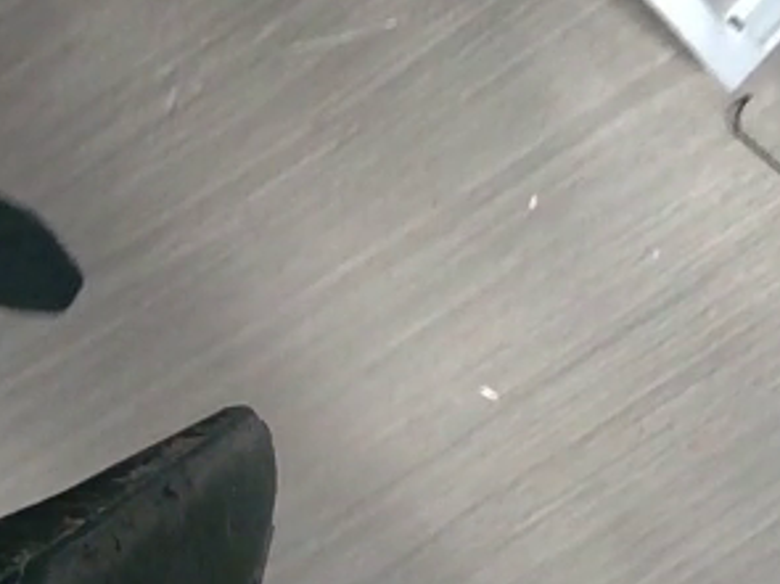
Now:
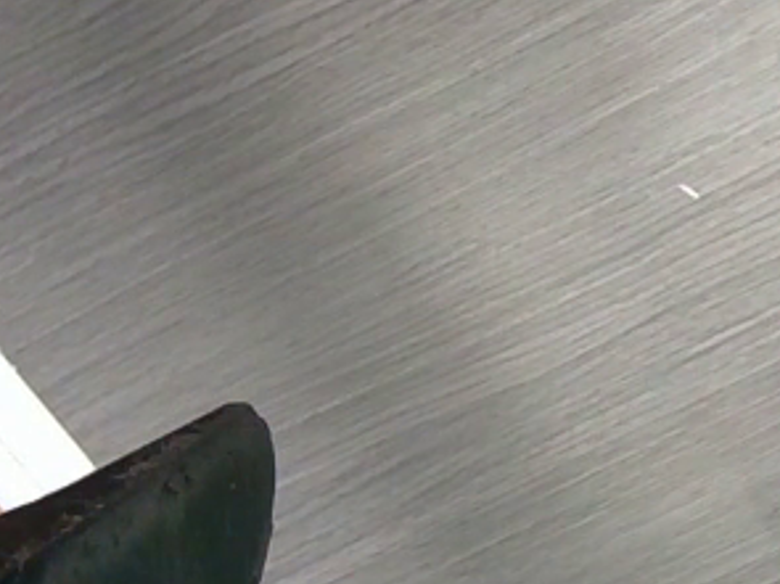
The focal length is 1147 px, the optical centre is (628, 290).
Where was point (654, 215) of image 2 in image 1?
[461, 417]
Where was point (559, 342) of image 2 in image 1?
[392, 538]
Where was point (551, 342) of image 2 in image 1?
[385, 539]
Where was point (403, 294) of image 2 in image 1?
hidden
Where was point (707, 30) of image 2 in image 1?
[483, 256]
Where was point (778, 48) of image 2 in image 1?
[548, 264]
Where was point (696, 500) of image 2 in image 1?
out of view
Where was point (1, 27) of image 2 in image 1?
out of view
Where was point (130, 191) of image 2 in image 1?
out of view
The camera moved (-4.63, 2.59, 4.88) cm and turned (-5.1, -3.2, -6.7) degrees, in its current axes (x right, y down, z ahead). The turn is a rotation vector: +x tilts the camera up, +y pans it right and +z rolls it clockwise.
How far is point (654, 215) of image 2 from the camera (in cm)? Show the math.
In image 1: (461, 417)
Lens distortion: small
Corrected for the turn = (461, 417) rotated by (5.1, 3.2, 6.7) degrees = (519, 298)
Parallax in x = 519 − 654 = -135 px
Pixels from centre = 519 − 628 = -109 px
Depth = (focal length × move right − pixels from centre × move ahead) ÷ parallax = (1147 × (-4.63) − (-109) × 4.88) ÷ (-135) = (-5310.61 − (-531.92)) ÷ (-135) = -4778.69 ÷ (-135) = 35.4 cm
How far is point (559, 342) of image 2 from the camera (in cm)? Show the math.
In image 1: (392, 538)
Lens distortion: small
Corrected for the turn = (392, 538) rotated by (5.1, 3.2, 6.7) degrees = (440, 406)
Parallax in x = 440 − 559 = -119 px
Pixels from centre = 440 − 628 = -188 px
Depth = (focal length × move right − pixels from centre × move ahead) ÷ parallax = (1147 × (-4.63) − (-188) × 4.88) ÷ (-119) = (-5310.61 − (-917.44)) ÷ (-119) = -4393.17 ÷ (-119) = 36.9 cm
